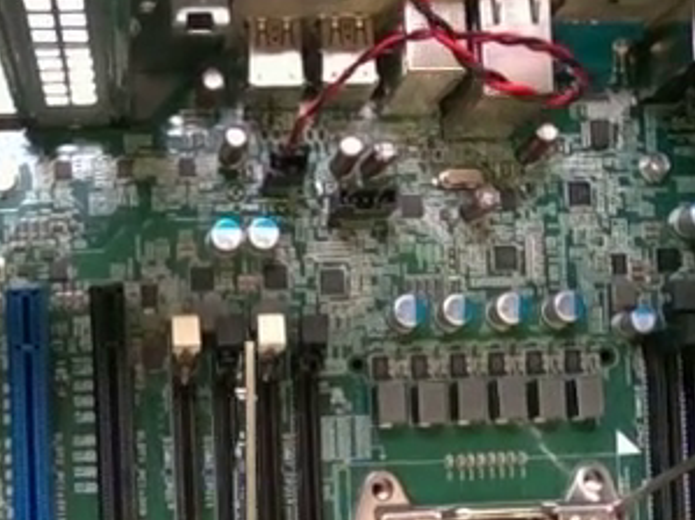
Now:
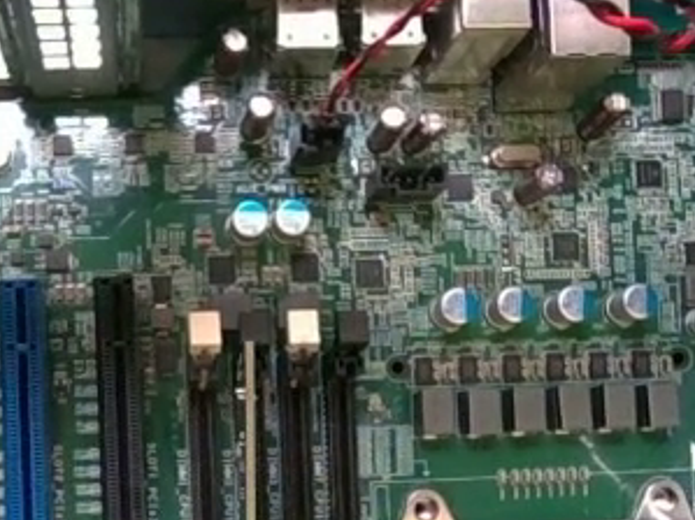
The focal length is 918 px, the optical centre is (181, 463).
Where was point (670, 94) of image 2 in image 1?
[598, 123]
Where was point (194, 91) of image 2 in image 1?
[177, 122]
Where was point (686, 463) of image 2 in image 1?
[612, 448]
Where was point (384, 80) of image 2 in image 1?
[345, 112]
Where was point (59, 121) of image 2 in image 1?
[59, 149]
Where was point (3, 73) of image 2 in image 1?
[10, 108]
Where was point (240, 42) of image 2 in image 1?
[217, 81]
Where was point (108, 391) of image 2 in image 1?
[102, 385]
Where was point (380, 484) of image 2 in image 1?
[341, 466]
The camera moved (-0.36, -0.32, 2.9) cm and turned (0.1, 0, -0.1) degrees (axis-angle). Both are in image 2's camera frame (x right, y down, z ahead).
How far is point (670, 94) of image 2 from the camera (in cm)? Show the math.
Same point in image 1: (598, 123)
Lens distortion: small
Without the rotation = (598, 123) rotated by (-0.1, 0, 0.1) degrees = (598, 126)
Disparity in x = 598 - 670 = -72 px
Pixels from centre = 598 - 181 = 417 px
Depth = (focal length · move right - pixels from centre · move ahead) / disparity = (918 · (-0.36) - 417 · 2.9) / (-72) = (-330.48 - 1209.3) / (-72) = -1539.78 / (-72) = 21.4 cm
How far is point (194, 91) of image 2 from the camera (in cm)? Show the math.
Same point in image 1: (177, 122)
Lens distortion: small
Without the rotation = (177, 122) rotated by (-0.1, 0, 0.1) degrees = (178, 124)
Disparity in y = 124 - 91 = 33 px
Pixels from centre = 124 - 463 = -339 px
Depth = (focal length · move down - pixels from centre · move ahead) / disparity = (918 · (-0.32) - (-339) · 2.9) / 33 = (-293.76 - (-983.1)) / 33 = 689.34 / 33 = 20.9 cm
